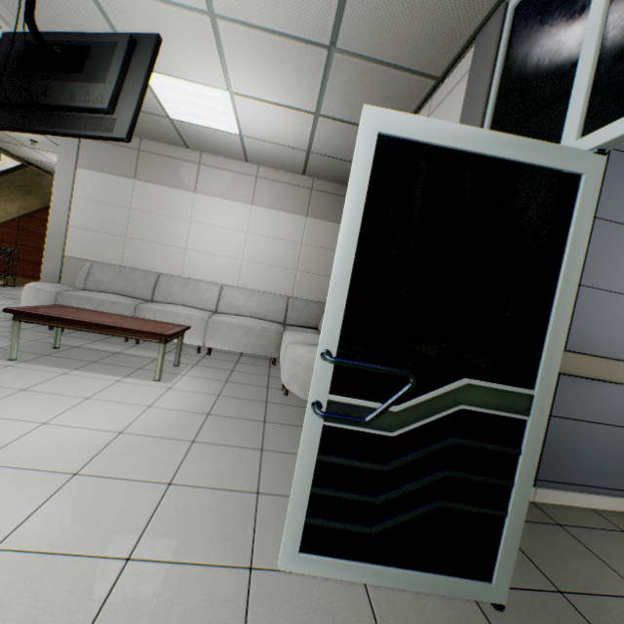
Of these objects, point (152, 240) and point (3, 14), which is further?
point (152, 240)

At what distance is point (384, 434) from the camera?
4.34 ft

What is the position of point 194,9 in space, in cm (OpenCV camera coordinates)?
(-95, -245, 253)

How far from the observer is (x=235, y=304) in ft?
17.7

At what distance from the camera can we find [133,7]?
2604 mm

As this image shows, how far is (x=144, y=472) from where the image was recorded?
6.01 feet

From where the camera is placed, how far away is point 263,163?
538 cm

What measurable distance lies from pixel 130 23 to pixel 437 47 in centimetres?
268

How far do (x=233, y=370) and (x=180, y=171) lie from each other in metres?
3.65

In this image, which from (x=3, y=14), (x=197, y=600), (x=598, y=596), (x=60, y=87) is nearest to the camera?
(x=197, y=600)

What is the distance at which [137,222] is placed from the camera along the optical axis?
5387 mm

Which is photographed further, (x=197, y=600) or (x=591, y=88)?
(x=591, y=88)

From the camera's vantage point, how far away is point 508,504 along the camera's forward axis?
1.36 meters

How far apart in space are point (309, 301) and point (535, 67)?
4.34m

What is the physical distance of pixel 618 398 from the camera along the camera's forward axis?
2.35 meters

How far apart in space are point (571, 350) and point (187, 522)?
2719 millimetres

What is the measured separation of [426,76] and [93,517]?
3909mm

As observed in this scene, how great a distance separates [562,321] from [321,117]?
3473 millimetres

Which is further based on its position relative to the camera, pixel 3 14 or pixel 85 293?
pixel 85 293

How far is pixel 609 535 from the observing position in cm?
205

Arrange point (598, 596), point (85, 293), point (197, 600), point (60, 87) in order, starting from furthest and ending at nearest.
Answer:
point (85, 293), point (60, 87), point (598, 596), point (197, 600)

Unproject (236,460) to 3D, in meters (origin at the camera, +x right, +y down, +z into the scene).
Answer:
(-0.51, 1.01, 2.12)

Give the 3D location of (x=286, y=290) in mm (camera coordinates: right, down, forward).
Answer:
(-476, -404, 5746)
